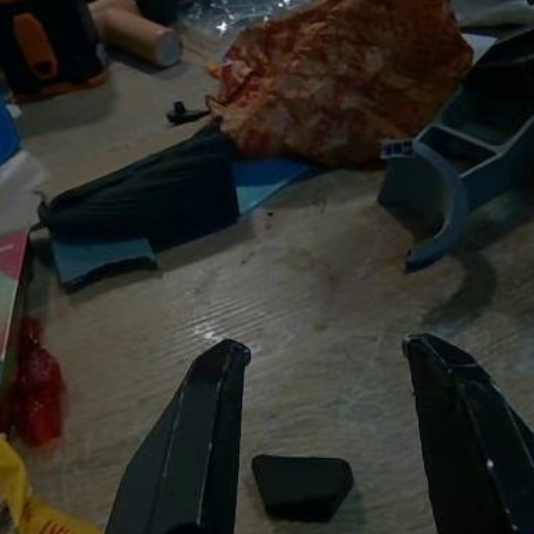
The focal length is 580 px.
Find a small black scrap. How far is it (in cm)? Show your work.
Location: (302, 489)
Opposite edges: (258, 487), (348, 491)
Apparent span = √((348 − 258)² + (491 − 487)²) = 90 px
Physical span ≈ 2.9 cm
Distance = focal length × physical span ÷ apparent span = 580 × 2.9 ÷ 90 = 18.7 cm
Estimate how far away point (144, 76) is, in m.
0.46
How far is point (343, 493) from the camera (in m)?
0.19
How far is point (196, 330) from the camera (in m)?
0.26
